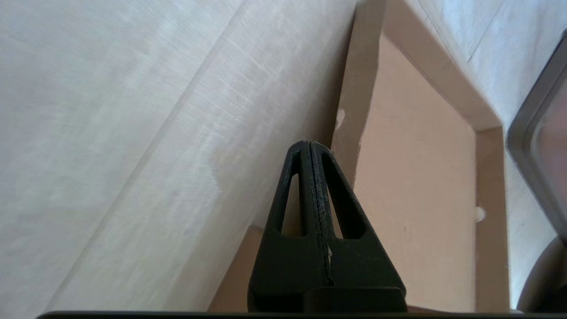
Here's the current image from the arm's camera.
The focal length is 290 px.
distance camera to the spot at column 514, row 81 = 47.7 cm
the spot at column 534, row 166 camera range = 49.9 cm
viewer distance to the spot at column 519, row 87 = 49.3 cm
the spot at column 530, row 117 observed depth = 49.9 cm
true distance the spot at column 534, row 166 to the spot at column 519, row 87 = 14.1 cm
